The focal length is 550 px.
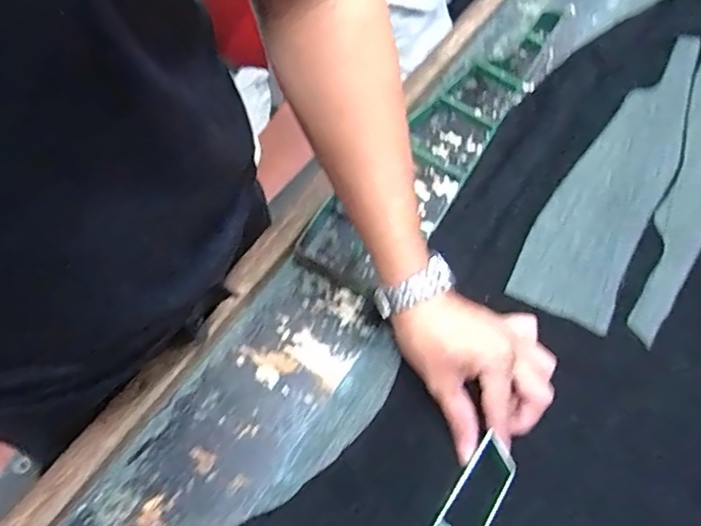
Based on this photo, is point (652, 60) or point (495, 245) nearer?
point (495, 245)

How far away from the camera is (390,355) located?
1.546 ft

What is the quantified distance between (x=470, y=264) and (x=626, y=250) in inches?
6.21

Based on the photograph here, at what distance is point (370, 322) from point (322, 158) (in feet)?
0.555

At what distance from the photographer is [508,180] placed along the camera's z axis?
1.887ft

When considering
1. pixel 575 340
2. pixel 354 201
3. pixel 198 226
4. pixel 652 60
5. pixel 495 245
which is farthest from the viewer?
pixel 652 60

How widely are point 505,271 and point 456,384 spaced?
15.3 centimetres

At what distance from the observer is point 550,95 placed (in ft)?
2.179

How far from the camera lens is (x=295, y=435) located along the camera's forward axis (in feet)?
1.517

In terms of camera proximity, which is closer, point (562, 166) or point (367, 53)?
point (367, 53)

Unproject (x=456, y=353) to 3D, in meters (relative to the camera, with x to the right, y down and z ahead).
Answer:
(0.080, 0.068, 0.411)

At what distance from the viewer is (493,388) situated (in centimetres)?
41.3

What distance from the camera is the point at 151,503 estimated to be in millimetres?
433

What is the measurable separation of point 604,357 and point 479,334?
137 mm

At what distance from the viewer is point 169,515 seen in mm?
430

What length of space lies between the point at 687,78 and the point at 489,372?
1.687 feet

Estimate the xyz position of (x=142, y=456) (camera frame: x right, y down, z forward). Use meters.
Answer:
(-0.164, 0.153, 0.447)

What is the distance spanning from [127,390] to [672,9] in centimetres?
79.0

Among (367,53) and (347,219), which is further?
(347,219)

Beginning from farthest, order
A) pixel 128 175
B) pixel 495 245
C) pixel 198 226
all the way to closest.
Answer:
pixel 495 245
pixel 198 226
pixel 128 175

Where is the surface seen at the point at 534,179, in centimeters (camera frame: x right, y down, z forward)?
(19.5, -8.9, 57.6)

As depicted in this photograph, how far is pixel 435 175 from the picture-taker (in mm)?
597

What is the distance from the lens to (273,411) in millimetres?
471
